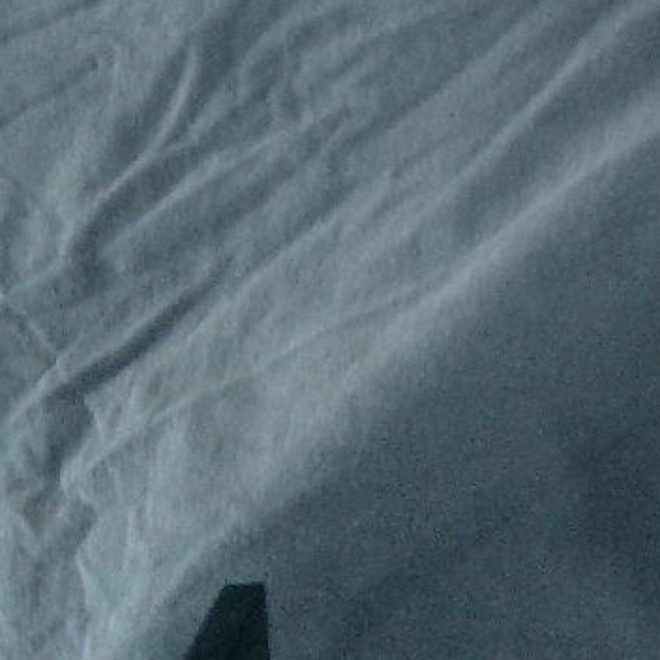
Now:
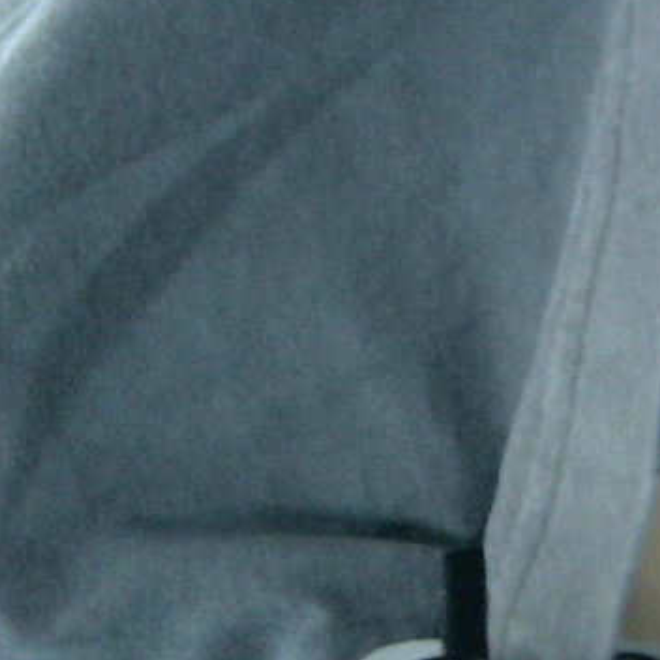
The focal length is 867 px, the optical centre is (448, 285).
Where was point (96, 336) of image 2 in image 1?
[395, 592]
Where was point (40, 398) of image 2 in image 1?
[339, 632]
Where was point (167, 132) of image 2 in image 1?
[494, 453]
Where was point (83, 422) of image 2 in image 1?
[368, 655]
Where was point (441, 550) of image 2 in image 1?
out of view
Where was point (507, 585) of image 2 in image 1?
out of view
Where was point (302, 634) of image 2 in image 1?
out of view
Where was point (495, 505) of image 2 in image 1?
out of view
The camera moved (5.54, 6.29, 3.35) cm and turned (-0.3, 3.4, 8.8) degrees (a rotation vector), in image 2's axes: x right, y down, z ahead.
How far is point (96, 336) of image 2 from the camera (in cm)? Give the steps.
In image 1: (395, 592)
Lens distortion: small
Without the rotation = (395, 592) rotated by (0.3, -3.4, -8.8) degrees = (391, 597)
Parallax in x = 391 − 96 = 295 px
Pixels from centre = 391 − 448 = -57 px
Depth = (focal length × move right − pixels from centre × move ahead) ÷ parallax = (867 × 5.54 − (-57) × 3.35) ÷ 295 = (4803.18 − (-190.95)) ÷ 295 = 4994.13 ÷ 295 = 16.9 cm
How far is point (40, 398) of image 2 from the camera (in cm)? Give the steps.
In image 1: (339, 632)
Lens distortion: small
Without the rotation = (339, 632) rotated by (0.3, -3.4, -8.8) degrees = (341, 646)
Parallax in x = 341 − 40 = 301 px
Pixels from centre = 341 − 448 = -107 px
Depth = (focal length × move right − pixels from centre × move ahead) ÷ parallax = (867 × 5.54 − (-107) × 3.35) ÷ 301 = (4803.18 − (-358.45)) ÷ 301 = 5161.63 ÷ 301 = 17.1 cm
